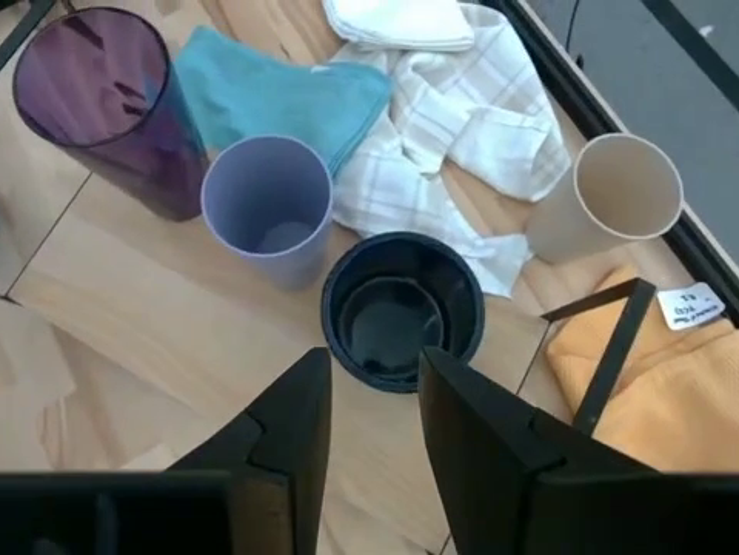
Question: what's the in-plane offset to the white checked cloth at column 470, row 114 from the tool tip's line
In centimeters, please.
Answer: Right: 11.7 cm, up: 3.7 cm.

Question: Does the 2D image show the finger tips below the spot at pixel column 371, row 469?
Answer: Nope.

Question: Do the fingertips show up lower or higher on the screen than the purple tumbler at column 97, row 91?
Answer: Lower.

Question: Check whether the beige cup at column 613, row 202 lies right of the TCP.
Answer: Yep.

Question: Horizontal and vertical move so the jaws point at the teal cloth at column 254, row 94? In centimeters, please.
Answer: Left: 9.0 cm, up: 5.5 cm.

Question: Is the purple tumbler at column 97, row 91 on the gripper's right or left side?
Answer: Left.

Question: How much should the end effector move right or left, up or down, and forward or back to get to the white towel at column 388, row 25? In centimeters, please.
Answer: Right: 3.8 cm, up: 11.6 cm, forward: 42.5 cm.

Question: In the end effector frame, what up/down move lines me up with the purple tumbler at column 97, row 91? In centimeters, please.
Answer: Up: 5.7 cm.

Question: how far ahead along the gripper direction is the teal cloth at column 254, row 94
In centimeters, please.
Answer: 42.7 cm.

